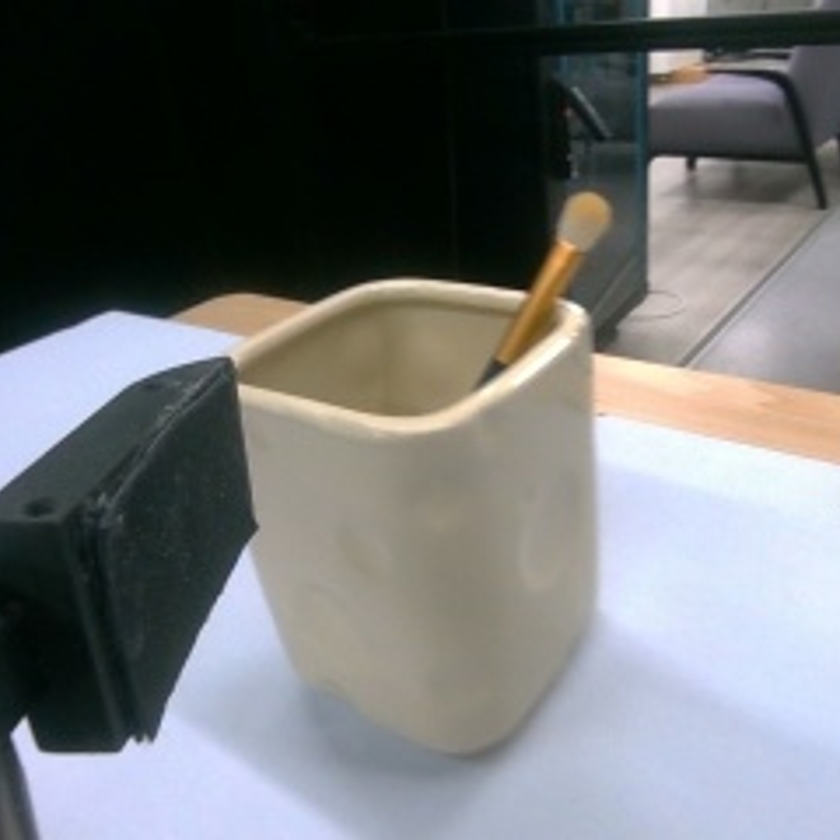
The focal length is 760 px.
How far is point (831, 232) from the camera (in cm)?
273.3
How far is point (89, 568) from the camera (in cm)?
6.5
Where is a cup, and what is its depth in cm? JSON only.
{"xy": [425, 498], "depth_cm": 16.1}
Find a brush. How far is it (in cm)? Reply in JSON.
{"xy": [586, 218], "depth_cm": 18.5}
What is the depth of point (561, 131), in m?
1.468
